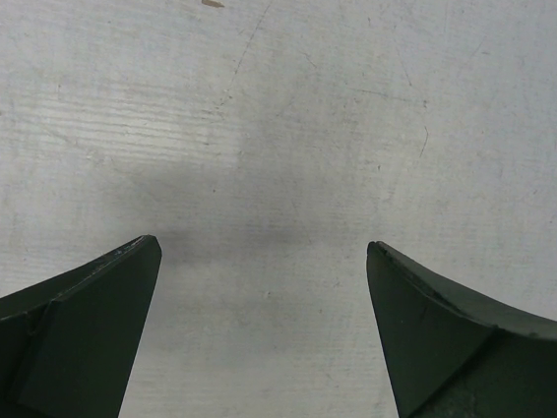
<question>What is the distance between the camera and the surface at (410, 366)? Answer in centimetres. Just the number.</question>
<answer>10.2</answer>
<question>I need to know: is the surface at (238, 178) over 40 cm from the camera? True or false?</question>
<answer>false</answer>
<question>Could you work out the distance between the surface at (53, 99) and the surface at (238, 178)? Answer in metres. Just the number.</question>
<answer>0.104</answer>
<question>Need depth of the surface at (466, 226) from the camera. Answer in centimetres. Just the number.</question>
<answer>27.4</answer>
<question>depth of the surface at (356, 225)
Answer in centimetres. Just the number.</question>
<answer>25.0</answer>
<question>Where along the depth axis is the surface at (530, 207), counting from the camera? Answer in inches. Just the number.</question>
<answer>11.4</answer>
